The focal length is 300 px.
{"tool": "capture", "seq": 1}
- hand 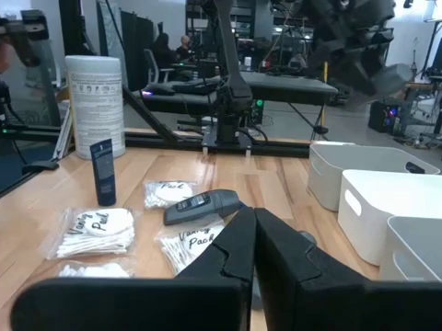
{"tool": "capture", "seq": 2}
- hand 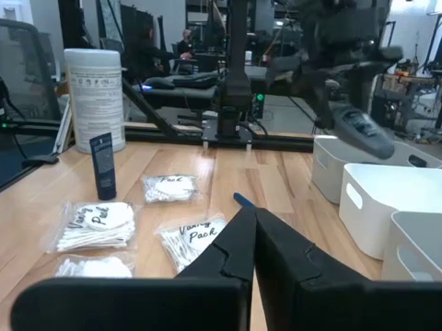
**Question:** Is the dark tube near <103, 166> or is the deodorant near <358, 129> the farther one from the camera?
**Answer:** dark tube

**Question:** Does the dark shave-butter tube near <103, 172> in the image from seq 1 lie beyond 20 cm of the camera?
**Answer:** yes

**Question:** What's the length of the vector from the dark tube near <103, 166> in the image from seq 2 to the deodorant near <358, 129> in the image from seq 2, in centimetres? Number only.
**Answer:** 35.8

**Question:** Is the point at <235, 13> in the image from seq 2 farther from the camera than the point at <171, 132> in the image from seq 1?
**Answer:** no

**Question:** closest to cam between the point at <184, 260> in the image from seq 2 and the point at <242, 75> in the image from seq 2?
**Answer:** point at <184, 260> in the image from seq 2

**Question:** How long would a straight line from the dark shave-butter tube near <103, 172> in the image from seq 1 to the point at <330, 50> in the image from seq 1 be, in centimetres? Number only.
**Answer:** 39.0

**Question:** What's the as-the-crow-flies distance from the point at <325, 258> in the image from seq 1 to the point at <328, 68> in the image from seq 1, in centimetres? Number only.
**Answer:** 47.5

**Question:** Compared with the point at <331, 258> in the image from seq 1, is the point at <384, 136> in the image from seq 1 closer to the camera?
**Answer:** no

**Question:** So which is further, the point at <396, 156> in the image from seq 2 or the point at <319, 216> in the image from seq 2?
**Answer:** point at <396, 156> in the image from seq 2

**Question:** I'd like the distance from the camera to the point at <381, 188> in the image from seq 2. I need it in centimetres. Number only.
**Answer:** 42.4

